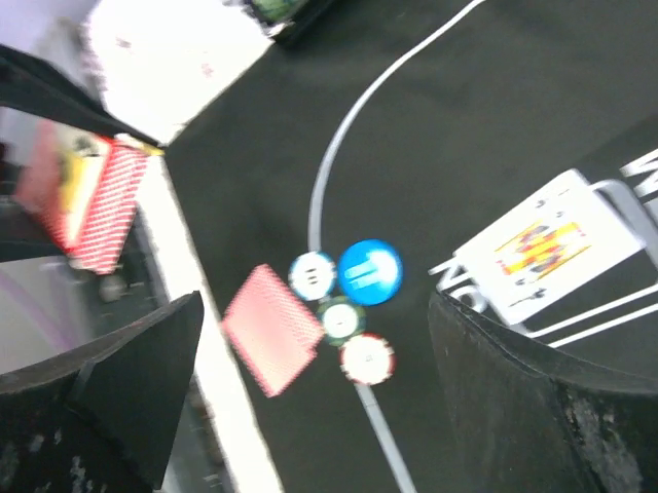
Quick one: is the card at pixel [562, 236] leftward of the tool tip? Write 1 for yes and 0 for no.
0
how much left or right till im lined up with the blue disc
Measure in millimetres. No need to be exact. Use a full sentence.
The sideways correction needed to align the end effector with the blue disc is 37 millimetres right.
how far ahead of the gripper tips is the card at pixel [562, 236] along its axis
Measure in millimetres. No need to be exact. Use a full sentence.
Ignoring sideways offset, the card at pixel [562, 236] is ahead of the fingertips along the tool axis by 89 millimetres.
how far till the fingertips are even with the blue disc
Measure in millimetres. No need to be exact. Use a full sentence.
Measured along the approach axis, the fingertips are short of the blue disc by 112 millimetres.
